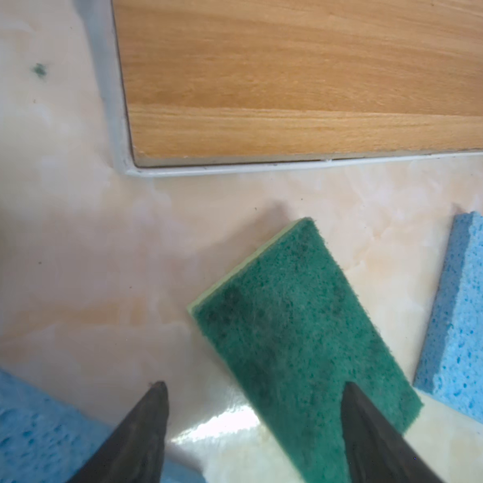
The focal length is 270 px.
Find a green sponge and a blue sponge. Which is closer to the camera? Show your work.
Green sponge: pixel (282, 319), depth: about 11.9 cm
Blue sponge: pixel (471, 354), depth: about 17.1 cm
Comparison: 11.9 < 17.1
Answer: green sponge
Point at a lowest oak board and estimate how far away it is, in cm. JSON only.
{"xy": [263, 79], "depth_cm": 13.6}
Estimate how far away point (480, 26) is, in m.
0.208
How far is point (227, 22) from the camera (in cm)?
13.1
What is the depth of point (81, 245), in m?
0.113
